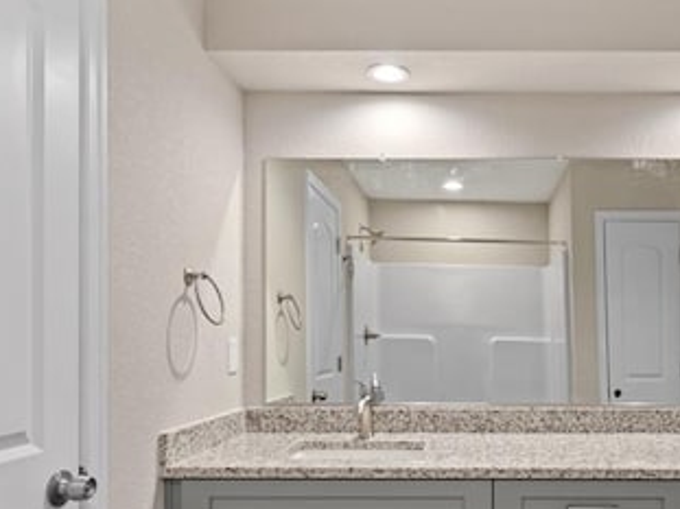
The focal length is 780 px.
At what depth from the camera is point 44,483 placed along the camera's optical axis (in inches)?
58.7

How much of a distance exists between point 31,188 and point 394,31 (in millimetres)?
1247

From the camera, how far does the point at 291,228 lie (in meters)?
2.76

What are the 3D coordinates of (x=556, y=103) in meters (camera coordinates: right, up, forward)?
(0.75, 0.52, 2.67)

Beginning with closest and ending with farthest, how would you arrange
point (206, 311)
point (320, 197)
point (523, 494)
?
1. point (523, 494)
2. point (206, 311)
3. point (320, 197)

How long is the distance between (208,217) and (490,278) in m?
0.97

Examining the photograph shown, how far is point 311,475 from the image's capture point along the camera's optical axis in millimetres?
1980

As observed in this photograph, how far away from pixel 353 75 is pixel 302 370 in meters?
0.99

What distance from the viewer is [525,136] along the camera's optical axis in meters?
2.67

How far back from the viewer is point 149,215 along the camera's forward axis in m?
1.98

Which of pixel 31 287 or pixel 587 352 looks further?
pixel 587 352

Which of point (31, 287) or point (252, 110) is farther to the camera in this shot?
point (252, 110)

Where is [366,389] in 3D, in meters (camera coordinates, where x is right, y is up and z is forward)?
(0.10, -0.47, 2.67)

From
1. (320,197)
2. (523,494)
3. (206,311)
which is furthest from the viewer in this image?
(320,197)

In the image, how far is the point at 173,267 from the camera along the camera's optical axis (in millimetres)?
2130

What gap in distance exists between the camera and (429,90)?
2.70 m

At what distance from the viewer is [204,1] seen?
96.7 inches

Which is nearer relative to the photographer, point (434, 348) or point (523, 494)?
point (523, 494)

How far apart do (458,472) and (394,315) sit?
0.86 metres

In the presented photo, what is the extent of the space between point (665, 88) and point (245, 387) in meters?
1.75

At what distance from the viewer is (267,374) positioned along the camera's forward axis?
2.69 meters

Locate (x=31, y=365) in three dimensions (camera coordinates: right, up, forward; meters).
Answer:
(-0.55, -0.21, 1.47)

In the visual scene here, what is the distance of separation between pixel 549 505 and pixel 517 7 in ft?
4.73
